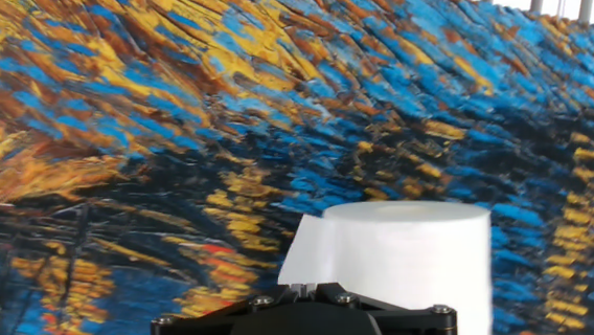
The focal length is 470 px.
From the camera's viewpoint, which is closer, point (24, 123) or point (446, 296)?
point (446, 296)

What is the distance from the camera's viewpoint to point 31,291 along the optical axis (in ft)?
1.263

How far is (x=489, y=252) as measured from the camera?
1.251ft

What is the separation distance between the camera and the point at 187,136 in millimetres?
381

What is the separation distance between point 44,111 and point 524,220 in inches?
15.52

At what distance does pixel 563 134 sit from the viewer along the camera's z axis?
14.92 inches

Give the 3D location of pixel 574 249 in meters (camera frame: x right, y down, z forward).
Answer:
(0.227, 0.067, 0.382)

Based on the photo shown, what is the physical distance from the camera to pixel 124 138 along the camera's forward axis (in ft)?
1.252

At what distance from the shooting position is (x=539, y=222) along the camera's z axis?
15.00 inches

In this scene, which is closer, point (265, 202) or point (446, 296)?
point (446, 296)

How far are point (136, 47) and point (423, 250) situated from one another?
0.883 ft

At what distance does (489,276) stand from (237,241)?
20.7 centimetres

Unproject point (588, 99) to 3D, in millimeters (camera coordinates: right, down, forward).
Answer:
(235, -54, 378)

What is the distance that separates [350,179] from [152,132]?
0.164 m

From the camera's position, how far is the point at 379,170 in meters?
0.381

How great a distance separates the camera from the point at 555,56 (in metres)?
0.377

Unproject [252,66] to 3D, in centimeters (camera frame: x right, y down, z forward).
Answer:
(-3.5, -8.1, 37.9)

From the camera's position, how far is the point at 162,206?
38.3 cm

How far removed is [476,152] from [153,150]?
0.854ft

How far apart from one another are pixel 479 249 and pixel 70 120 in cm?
31.8

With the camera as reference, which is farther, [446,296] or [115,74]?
[115,74]
